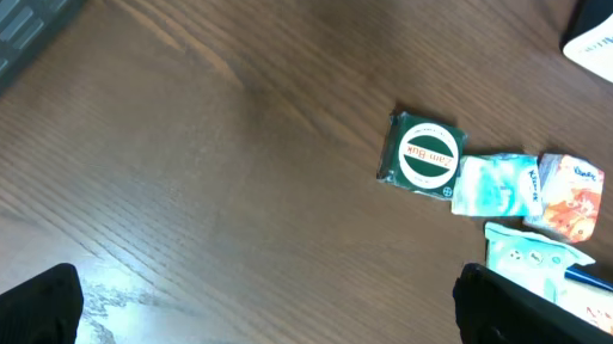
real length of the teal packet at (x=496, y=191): 0.08 metres
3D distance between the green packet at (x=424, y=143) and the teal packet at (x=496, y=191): 0.08 metres
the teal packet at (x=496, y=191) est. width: 0.05 metres
